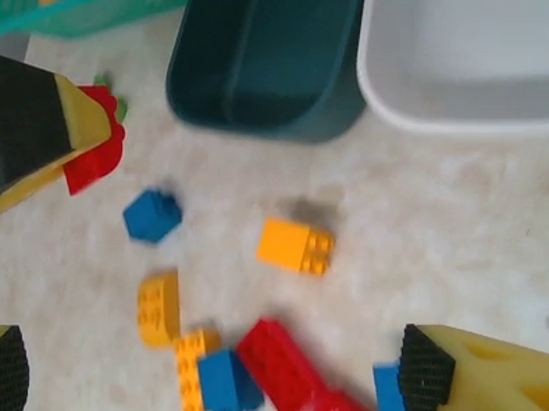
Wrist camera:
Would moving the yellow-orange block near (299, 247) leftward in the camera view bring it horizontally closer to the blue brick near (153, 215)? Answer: Yes
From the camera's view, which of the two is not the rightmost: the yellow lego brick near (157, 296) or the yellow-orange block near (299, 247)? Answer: The yellow lego brick
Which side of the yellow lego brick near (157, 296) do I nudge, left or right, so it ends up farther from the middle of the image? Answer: Right
